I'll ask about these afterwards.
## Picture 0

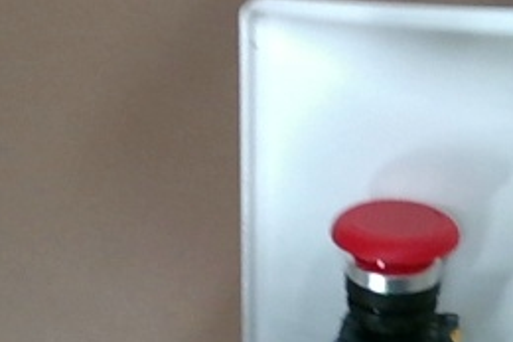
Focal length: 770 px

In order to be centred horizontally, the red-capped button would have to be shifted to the left.
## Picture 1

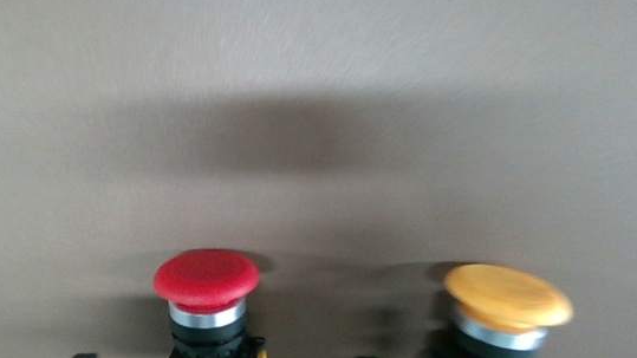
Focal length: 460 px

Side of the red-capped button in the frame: left.
